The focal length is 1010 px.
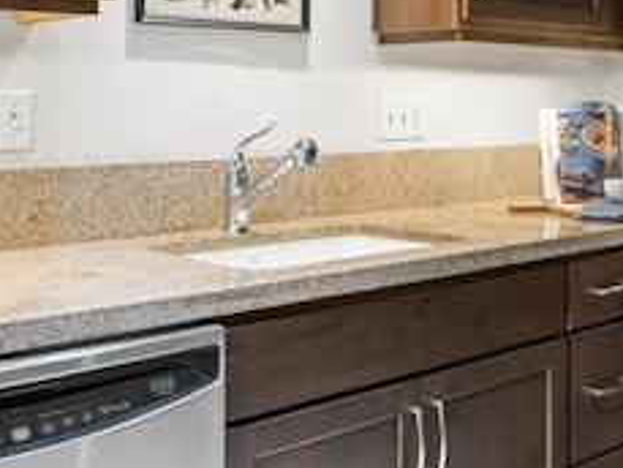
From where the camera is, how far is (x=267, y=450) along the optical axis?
1.79 m

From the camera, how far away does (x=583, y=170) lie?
266 centimetres

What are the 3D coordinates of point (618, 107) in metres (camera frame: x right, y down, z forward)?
(0.94, -0.38, 3.00)

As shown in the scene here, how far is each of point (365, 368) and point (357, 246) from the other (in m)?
0.60

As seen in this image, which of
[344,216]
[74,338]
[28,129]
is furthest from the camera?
[344,216]

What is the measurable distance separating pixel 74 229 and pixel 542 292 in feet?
3.20

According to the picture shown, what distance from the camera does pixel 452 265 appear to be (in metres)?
1.96

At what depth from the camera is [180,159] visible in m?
2.36

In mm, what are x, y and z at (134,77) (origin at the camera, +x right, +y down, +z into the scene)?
(-374, -344, 2291)

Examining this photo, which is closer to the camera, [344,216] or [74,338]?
[74,338]

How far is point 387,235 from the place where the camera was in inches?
95.3

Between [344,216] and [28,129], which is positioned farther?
[344,216]

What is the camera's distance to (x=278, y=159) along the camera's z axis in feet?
8.17

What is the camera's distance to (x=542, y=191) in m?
2.87

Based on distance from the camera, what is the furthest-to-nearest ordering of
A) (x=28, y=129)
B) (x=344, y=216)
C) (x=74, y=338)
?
(x=344, y=216) → (x=28, y=129) → (x=74, y=338)

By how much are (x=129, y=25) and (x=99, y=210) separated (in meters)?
0.40

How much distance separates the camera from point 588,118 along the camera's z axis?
2.68 metres

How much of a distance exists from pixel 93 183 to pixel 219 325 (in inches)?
25.7

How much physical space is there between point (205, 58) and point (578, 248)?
0.95 metres

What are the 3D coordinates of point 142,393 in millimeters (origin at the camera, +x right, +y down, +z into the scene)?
(-238, 229, 1627)

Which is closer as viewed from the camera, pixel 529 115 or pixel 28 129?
pixel 28 129

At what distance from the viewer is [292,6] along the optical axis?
8.15 feet

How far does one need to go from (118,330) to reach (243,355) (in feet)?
0.74
